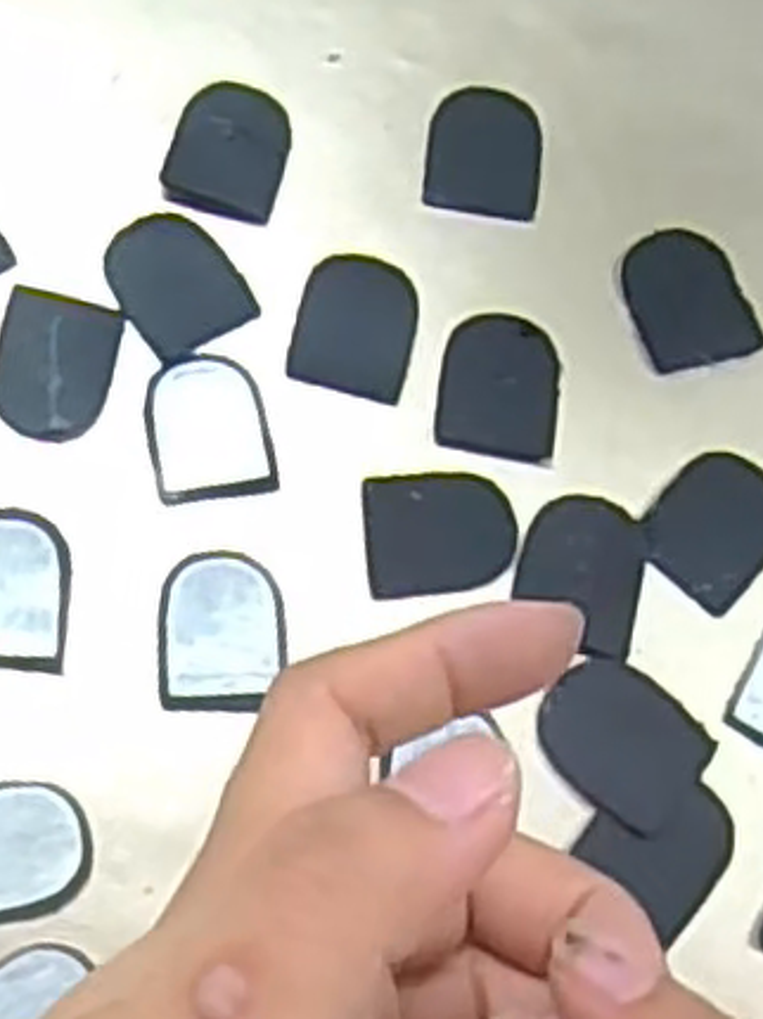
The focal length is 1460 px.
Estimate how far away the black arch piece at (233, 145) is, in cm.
34.9
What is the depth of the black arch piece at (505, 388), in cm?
33.3
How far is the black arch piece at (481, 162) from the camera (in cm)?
35.2
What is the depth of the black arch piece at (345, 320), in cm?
33.5
